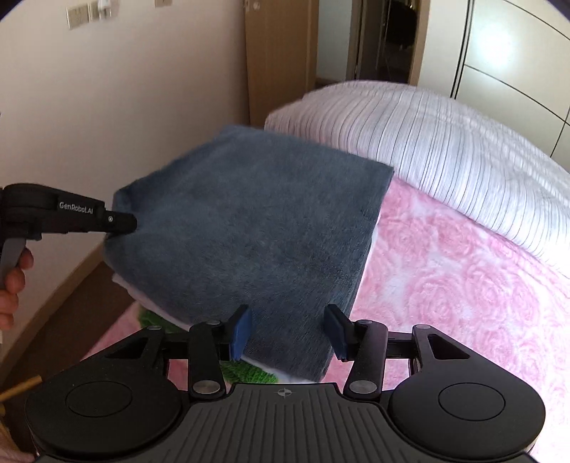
Query: What distance separates the folded dark blue towel @ x=249, y=228 from the white striped duvet @ x=445, y=150? In inches, please. Format: JSON
Result: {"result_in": 19.2}
Query: What distance separates pixel x=174, y=85 from pixel x=135, y=42? In inches, please. Format: JSON
Result: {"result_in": 12.0}
Query: What distance separates pixel x=224, y=239 from pixel x=249, y=296? In inches, please. Format: JSON
Result: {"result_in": 2.2}
Query: What distance separates pixel x=91, y=318 from pixel x=310, y=167? In inches, please. Format: JSON
Result: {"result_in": 43.0}
Query: i need the depth for the folded dark blue towel @ x=249, y=228
In inches, please. Format: JSON
Result: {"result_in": 8.3}
Query: For this image, determine the depth of the white striped duvet @ x=445, y=150. In inches, please. Format: JSON
Result: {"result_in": 18.3}
Query: From this vantage point, how far off is pixel x=91, y=318? In inches, please. Format: JSON
Result: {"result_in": 34.1}
